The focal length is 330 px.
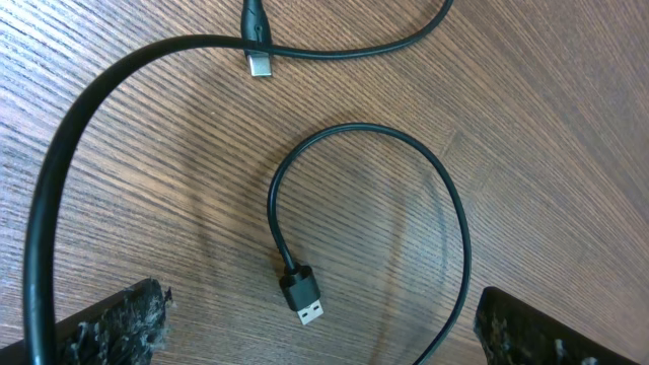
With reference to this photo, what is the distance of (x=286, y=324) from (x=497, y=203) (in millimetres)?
140

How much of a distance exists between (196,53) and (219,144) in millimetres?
33

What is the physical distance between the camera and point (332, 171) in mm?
148

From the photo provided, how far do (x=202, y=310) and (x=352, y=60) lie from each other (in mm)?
123

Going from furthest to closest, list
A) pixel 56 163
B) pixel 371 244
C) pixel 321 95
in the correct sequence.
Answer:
1. pixel 371 244
2. pixel 321 95
3. pixel 56 163

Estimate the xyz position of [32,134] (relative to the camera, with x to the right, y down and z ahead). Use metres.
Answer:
(-0.092, -0.015, 0.103)

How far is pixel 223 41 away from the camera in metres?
0.11

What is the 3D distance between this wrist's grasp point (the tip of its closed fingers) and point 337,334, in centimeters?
8.4

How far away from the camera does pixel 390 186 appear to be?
0.533 feet

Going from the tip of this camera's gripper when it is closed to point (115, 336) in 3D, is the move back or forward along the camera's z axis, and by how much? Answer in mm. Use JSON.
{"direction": "back", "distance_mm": 21}

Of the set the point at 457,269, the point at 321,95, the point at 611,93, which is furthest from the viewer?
the point at 611,93

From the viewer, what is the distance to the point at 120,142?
113mm

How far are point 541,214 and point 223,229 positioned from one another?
203 millimetres

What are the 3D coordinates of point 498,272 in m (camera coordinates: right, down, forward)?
(0.112, 0.057, 0.211)

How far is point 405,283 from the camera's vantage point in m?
0.18

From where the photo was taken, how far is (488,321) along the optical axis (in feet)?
0.30

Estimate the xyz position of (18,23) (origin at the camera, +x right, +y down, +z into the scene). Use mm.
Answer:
(-91, -47, 97)

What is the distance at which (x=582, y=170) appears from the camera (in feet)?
0.74

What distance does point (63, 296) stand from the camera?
0.376 feet

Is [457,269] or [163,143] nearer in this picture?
[163,143]

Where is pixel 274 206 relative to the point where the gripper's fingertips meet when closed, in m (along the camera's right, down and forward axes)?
(-0.020, -0.024, 0.040)

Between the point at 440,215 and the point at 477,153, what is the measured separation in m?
0.04

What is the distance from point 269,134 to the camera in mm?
133

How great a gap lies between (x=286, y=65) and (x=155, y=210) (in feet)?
0.24

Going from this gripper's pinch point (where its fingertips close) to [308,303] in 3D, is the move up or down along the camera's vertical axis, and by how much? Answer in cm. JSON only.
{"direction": "down", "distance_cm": 2.0}

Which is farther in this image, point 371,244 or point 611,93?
point 611,93

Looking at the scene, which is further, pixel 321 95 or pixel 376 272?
pixel 376 272
